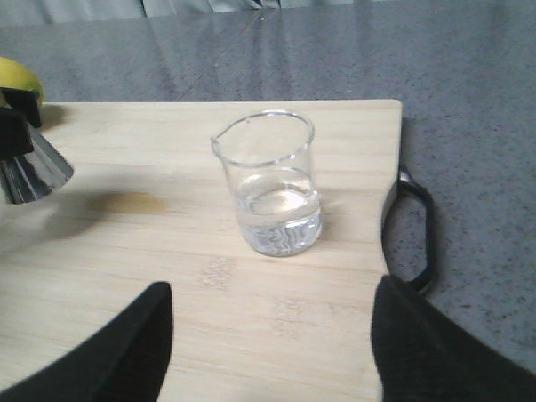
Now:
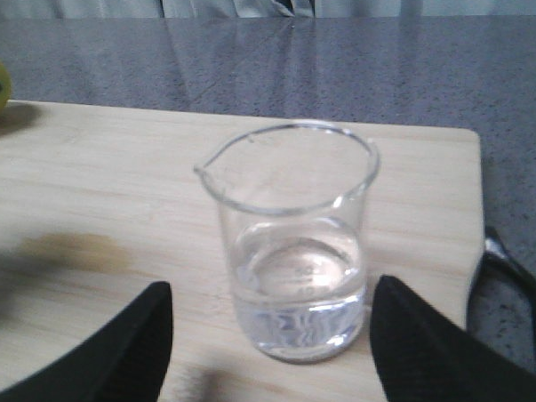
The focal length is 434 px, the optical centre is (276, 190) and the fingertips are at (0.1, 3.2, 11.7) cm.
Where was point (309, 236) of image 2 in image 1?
[280, 180]
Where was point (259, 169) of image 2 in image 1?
[247, 140]
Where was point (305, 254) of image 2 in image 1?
[279, 192]
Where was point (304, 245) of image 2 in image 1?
[278, 186]
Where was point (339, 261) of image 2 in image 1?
[299, 194]
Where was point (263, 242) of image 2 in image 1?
[254, 185]
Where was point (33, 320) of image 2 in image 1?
[111, 244]
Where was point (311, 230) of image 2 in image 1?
[281, 176]
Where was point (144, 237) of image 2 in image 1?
[172, 191]
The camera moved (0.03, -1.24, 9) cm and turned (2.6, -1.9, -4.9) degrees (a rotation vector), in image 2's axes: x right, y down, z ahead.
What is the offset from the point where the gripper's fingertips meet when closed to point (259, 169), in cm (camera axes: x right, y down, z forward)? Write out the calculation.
Same point in image 1: (247, 140)
Lens distortion: small, but there's too little parallax to triangulate reliably
Depth by eye: about 16.2 cm
Right of the camera = (x - centre x) * depth / focal length = (259 - 276) * 16.2 / 434 = -0.6 cm
Down from the camera = (y - centre y) * depth / focal length = (169 - 190) * 16.2 / 434 = -0.8 cm
Offset = (right, down, depth) - fingertips = (-0.6, -0.8, 16.2) - (0.1, 3.2, 11.7) = (-0.7, -4.0, 4.5) cm
If I closed now, would that point be between the fingertips? no
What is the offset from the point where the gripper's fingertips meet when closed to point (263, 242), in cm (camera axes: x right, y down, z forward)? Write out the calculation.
Same point in image 1: (254, 185)
Lens distortion: small
Without the rotation = (254, 185) rotated by (-2.6, 1.9, 4.9) degrees = (268, 203)
Shift in y = 203 - 242 = -39 px
Pixels from centre = 203 - 190 = 13 px
Depth = (focal length * move down - pixels from centre * move ahead) / shift = (434 * (-1.24) - 13 * 9) / (-39) = (-538.16 - 117) / (-39) = -655.16 / (-39) = 16.8 cm
Right of the camera = (x - centre x) * depth / focal length = (263 - 276) * 16.8 / 434 = -0.5 cm
Down from the camera = (y - centre y) * depth / focal length = (242 - 190) * 16.8 / 434 = 2.0 cm
Offset = (right, down, depth) - fingertips = (-0.5, 2.0, 16.8) - (0.1, 3.2, 11.7) = (-0.6, -1.2, 5.1) cm
If I closed now, would that point be between the fingertips? no
